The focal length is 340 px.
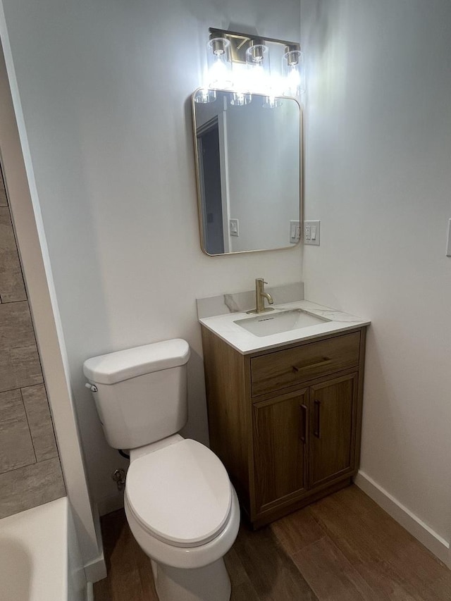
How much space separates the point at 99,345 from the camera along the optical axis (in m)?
1.55

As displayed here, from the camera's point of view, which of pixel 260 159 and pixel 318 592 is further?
pixel 260 159

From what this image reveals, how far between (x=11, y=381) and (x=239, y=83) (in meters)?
1.55

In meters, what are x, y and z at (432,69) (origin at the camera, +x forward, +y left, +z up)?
(1.14, -0.69, 0.77)

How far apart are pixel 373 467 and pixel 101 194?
178 cm

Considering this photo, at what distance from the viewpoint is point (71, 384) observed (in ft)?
4.96

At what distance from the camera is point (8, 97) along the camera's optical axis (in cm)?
96

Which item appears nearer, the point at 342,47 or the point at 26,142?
the point at 26,142

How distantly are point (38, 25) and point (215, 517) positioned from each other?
5.95ft

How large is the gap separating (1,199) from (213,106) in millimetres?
1000

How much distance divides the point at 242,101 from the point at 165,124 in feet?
1.32

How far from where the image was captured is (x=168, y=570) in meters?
1.19

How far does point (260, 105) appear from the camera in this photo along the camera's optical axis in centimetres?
165

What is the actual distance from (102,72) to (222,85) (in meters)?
0.51

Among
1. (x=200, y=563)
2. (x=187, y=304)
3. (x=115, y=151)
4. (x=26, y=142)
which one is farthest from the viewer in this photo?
(x=187, y=304)

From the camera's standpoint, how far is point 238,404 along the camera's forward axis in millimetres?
1445

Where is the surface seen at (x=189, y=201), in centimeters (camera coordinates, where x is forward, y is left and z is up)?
(160, 17, 46)

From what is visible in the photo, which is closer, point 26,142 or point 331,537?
point 26,142

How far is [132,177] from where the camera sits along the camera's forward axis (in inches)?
58.1

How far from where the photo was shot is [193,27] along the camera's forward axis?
57.2 inches

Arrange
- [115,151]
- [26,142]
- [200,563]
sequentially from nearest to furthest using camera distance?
1. [200,563]
2. [26,142]
3. [115,151]

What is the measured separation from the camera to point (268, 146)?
1719mm

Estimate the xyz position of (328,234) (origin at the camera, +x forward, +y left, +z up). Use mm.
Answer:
(1705, -513, 329)
